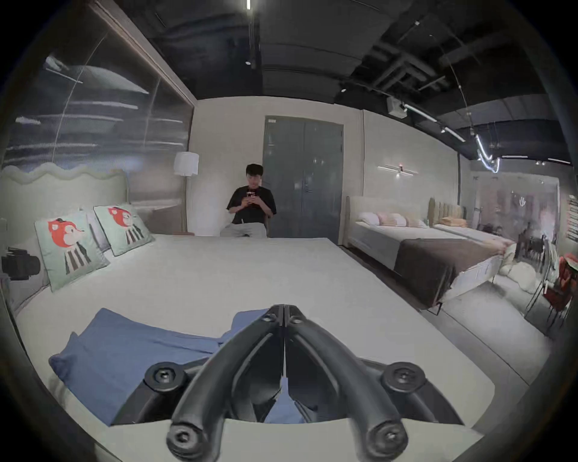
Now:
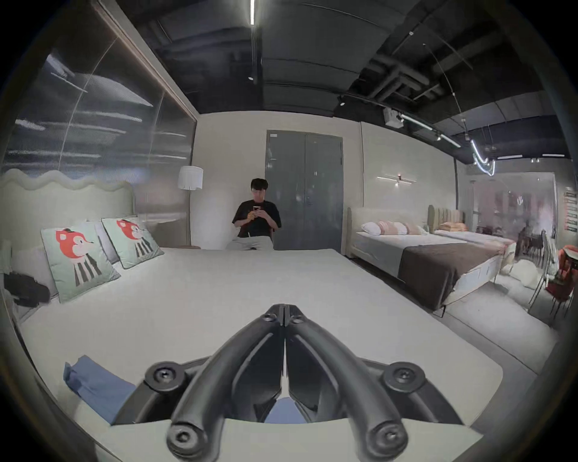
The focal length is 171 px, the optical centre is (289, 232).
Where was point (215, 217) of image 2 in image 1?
[212, 203]
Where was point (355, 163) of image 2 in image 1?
[356, 151]
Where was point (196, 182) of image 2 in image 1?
[192, 168]
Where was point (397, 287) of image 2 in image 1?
[393, 281]
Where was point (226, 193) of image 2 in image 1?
[223, 180]
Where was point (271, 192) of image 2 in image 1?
[269, 179]
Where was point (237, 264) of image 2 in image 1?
[225, 252]
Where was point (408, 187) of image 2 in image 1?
[410, 178]
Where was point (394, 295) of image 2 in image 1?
[385, 291]
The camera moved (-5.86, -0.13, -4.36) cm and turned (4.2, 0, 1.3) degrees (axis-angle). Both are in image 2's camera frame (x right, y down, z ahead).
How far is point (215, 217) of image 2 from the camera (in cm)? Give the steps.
Match in image 1: (212, 203)
Lens distortion: small
Corrected for the turn = (212, 203) rotated by (-4.2, 0, -1.3) degrees = (212, 217)
Disparity in x = 212 - 215 = -3 px, too small to triangulate
Depth ≈ 283.6 cm
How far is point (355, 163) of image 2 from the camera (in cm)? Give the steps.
Match in image 1: (356, 151)
Lens distortion: too large to triangulate
Depth ≈ 302.5 cm
